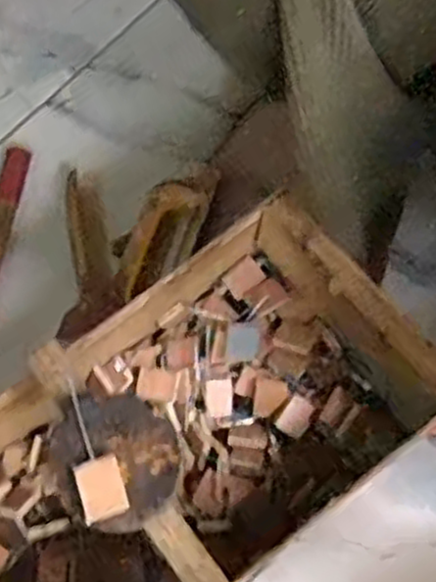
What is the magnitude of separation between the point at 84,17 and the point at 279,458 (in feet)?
1.500

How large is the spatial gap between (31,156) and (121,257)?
0.428 feet

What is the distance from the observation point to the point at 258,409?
50.0cm

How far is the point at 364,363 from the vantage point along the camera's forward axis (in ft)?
1.659

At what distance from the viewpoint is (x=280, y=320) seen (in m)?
0.515

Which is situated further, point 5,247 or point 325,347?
point 5,247

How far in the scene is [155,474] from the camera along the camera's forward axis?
357mm

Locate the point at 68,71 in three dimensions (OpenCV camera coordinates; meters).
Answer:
(-0.135, -0.197, 0.706)

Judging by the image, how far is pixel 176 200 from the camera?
0.634 meters

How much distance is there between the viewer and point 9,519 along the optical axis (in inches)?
19.70

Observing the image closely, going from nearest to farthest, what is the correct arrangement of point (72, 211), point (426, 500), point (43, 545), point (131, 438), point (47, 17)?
point (131, 438) → point (43, 545) → point (426, 500) → point (72, 211) → point (47, 17)

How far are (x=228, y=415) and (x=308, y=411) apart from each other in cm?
5.0

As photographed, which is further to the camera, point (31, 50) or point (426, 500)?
point (31, 50)

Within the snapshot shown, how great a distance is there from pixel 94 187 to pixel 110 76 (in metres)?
0.117

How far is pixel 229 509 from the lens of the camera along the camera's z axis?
461mm

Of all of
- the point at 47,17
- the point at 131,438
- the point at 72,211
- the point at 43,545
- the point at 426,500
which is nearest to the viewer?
the point at 131,438

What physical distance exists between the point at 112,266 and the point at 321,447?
232 mm

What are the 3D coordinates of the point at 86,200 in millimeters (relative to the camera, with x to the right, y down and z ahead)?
(-110, -75, 654)

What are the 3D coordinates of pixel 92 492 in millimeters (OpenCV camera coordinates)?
(-57, 91, 350)

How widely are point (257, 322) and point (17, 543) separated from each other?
212 millimetres

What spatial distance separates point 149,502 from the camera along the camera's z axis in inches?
13.93

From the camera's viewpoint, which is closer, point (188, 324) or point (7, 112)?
point (188, 324)

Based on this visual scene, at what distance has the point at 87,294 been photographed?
61.3 cm
